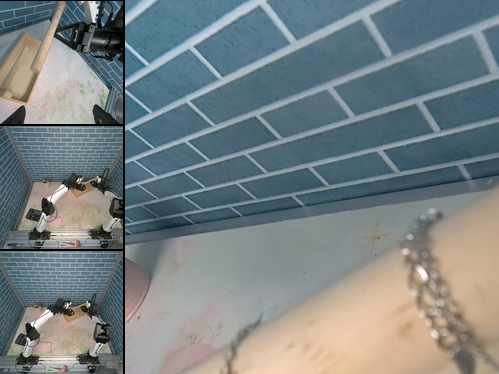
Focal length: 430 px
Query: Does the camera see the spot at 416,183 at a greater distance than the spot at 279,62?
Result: Yes.
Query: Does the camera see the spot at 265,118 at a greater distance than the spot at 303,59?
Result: Yes.
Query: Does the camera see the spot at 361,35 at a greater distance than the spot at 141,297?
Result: No.
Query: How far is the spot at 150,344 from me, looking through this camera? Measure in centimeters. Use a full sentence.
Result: Measured from the camera, the spot at 150,344 is 55.7 cm away.
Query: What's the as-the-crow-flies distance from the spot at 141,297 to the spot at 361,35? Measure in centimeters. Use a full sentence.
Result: The segment joining the spot at 141,297 and the spot at 361,35 has a length of 49.7 cm.
